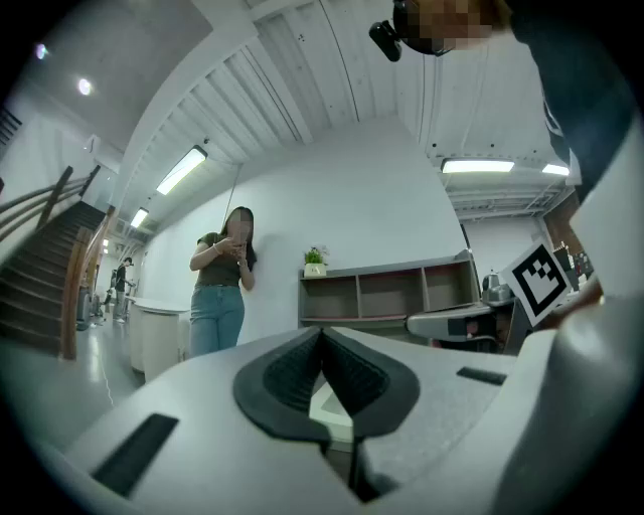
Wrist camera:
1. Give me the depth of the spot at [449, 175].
~1.763 m
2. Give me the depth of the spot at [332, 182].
~1.158 m
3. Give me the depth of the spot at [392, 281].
~0.778 m
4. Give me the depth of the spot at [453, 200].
~2.079 m
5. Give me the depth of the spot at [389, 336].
~0.686 m
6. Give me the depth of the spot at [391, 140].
~1.131 m
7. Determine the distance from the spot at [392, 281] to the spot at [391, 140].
~1.282 m
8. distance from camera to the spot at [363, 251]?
~0.885 m
